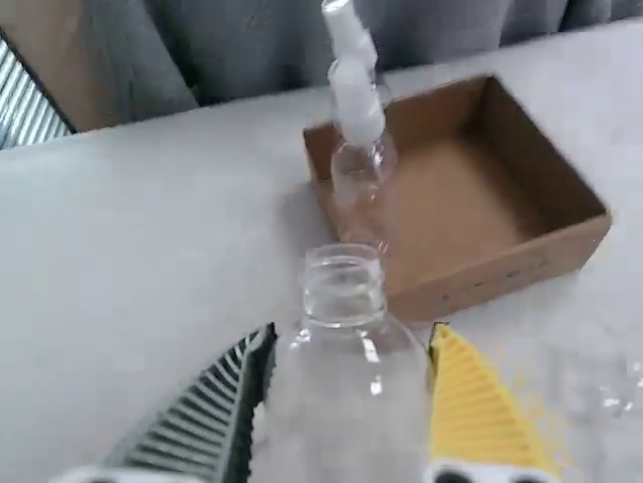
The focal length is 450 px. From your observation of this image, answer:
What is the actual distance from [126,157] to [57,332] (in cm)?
16.8

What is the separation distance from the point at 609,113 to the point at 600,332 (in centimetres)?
18.0

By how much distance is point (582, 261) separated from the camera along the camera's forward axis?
0.279 meters

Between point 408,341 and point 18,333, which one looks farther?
point 18,333

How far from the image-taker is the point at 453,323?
0.280 m

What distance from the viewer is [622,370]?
0.252 meters

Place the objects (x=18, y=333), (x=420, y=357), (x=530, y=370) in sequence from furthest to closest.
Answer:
(x=18, y=333) → (x=530, y=370) → (x=420, y=357)

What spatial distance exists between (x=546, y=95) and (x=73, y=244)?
0.399 metres

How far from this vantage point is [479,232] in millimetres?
308

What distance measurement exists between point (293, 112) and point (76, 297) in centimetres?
23.3

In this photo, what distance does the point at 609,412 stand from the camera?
0.242 meters

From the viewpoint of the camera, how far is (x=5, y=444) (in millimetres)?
285

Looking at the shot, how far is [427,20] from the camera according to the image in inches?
17.08

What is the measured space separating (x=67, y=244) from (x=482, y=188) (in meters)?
0.327

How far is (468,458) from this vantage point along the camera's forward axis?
9.1 cm

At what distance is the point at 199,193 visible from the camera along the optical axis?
0.374 m

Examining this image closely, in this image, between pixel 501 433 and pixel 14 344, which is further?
pixel 14 344

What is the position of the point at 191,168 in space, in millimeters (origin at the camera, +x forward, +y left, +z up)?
(392, 114, 65)

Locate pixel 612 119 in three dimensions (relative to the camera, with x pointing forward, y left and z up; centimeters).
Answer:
(34.2, -21.8, 9.3)

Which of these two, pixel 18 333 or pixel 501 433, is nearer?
pixel 501 433

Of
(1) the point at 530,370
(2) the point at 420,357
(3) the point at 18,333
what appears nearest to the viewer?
(2) the point at 420,357

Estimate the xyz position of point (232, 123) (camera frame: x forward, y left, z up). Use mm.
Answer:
(415, 83, 110)

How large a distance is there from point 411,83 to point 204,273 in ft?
0.830
